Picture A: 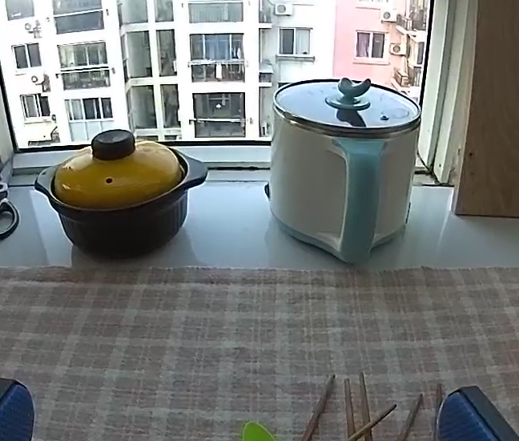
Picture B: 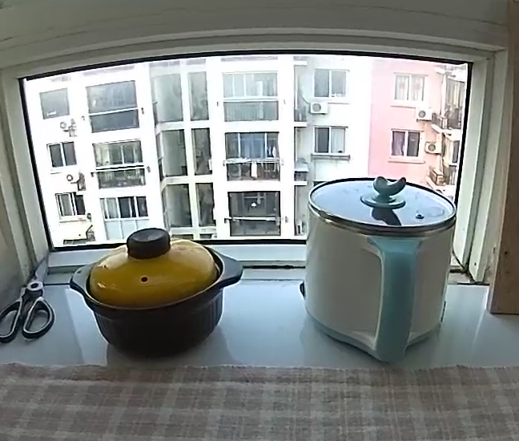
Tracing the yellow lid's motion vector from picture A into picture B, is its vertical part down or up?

Down.

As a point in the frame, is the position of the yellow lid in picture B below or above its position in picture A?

Below.

